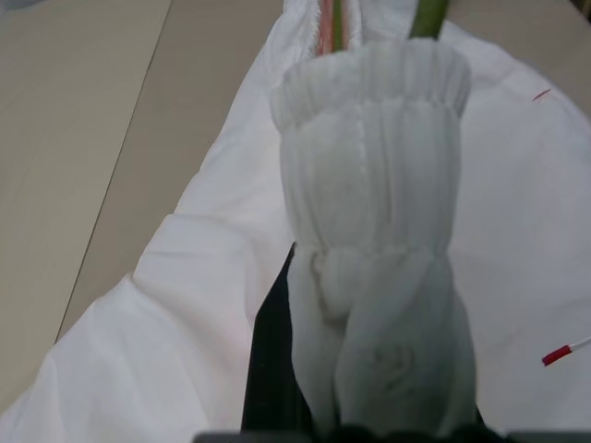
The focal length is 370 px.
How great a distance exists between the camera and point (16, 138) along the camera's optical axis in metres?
0.407

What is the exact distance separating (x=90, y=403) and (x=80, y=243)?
128 mm

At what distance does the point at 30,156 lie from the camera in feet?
1.228

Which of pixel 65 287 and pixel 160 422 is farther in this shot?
pixel 65 287

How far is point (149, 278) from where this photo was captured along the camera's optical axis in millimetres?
231

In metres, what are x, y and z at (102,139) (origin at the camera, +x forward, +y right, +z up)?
(0.343, -0.182, 0.078)

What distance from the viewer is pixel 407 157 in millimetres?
67

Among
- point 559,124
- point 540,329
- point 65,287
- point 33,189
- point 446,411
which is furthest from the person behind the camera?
point 33,189

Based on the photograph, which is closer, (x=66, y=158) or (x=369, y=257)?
(x=369, y=257)

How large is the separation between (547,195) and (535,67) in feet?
0.370

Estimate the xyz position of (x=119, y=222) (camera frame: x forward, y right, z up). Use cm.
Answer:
(27.6, -13.3, -0.1)

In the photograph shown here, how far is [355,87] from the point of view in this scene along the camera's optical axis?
0.067 metres

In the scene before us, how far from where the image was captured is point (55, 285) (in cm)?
26.7

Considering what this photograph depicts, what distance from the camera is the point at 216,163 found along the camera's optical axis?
0.793 ft

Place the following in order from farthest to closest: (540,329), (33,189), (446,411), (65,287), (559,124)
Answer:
(33,189) > (65,287) > (559,124) > (540,329) > (446,411)

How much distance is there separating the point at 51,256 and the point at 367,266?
300mm

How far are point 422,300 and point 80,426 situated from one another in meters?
0.215

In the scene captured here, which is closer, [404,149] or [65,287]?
[404,149]

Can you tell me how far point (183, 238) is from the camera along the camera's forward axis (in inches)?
8.94

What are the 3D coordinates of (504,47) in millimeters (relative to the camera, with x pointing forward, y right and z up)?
(259, 152, 126)

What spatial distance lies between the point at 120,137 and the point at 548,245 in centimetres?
33.8

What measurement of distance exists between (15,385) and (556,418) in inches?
11.88

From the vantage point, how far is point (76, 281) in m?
0.264
